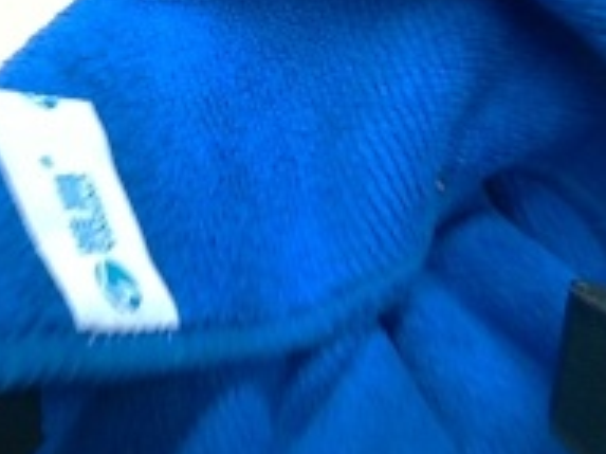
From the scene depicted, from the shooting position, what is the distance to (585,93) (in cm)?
12.0

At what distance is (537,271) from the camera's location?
0.132 meters

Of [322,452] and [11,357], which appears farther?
[322,452]

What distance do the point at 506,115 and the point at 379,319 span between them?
4.1 cm

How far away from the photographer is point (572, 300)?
3.76 inches

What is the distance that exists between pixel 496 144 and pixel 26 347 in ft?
0.296

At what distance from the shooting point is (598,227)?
0.451 feet

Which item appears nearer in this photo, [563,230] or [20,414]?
[20,414]

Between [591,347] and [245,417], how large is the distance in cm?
4.7

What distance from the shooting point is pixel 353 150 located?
0.410ft

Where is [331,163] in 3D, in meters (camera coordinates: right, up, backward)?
(0.005, 0.011, -0.125)

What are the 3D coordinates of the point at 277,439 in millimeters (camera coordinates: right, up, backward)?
(-4, -31, -99)

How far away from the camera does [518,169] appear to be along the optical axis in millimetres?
143

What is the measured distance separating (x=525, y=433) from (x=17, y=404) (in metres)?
0.076

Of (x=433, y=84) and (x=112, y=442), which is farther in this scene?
(x=433, y=84)

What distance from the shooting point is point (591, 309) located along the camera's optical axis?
93mm

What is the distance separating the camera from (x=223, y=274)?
0.315 feet

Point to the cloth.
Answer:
(344, 93)
